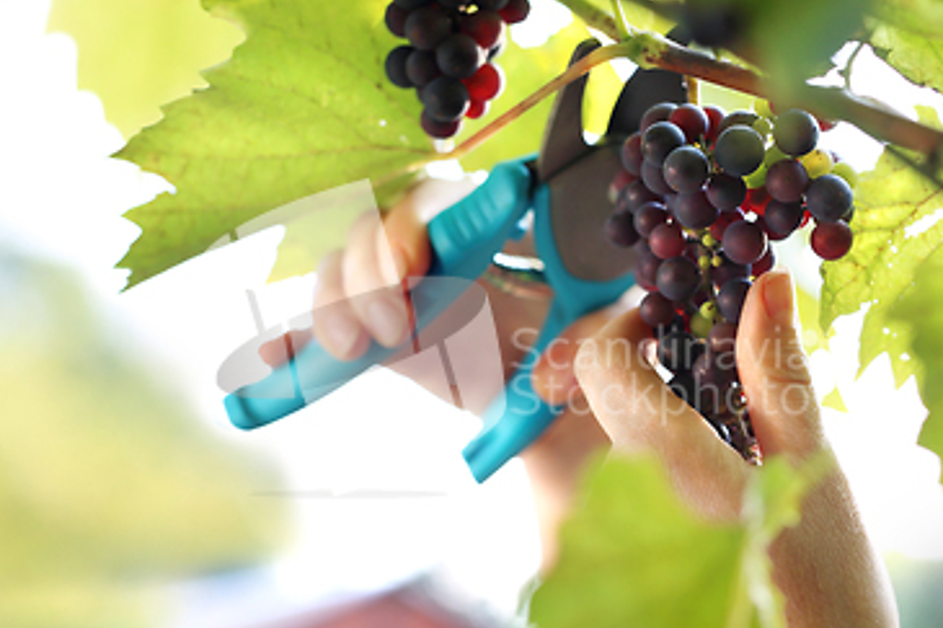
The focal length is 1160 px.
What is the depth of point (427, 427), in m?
0.493
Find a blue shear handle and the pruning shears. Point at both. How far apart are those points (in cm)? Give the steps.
Blue shear handle: pixel (430, 298), depth ≈ 41.6 cm
Pruning shears: pixel (479, 244), depth ≈ 39.0 cm
Gap in the image plane ≈ 2.5 cm
Depth gap = 41.6 - 39.0 = 2.6 cm
Total distance = √(gap in the image plane² + depth gap²) = √(2.5² + 2.6²) = 3.6 cm
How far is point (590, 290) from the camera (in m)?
0.422
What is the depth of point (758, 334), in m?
0.302
